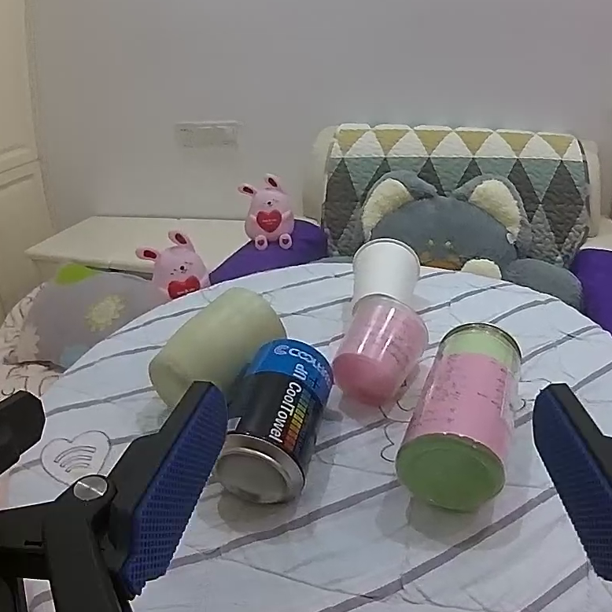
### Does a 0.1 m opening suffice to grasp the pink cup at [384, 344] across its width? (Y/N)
Y.

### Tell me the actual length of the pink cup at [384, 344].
Around 0.09 m.

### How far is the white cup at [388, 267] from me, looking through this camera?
Around 0.49 m.

